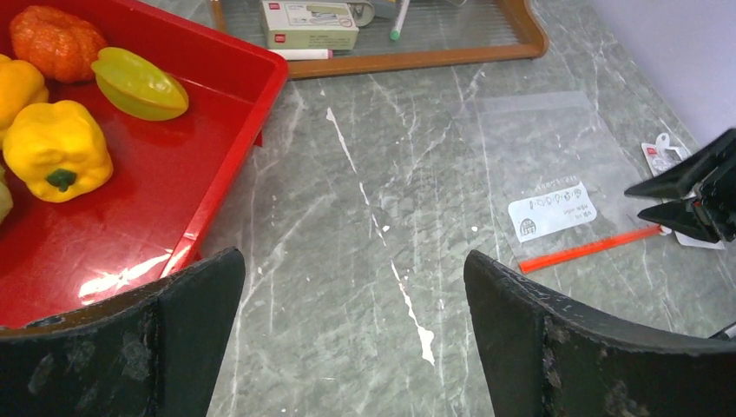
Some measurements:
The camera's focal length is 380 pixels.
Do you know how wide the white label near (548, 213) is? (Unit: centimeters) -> Probably around 5.1 centimeters.
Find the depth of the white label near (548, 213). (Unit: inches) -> Somewhere near 19.3 inches.
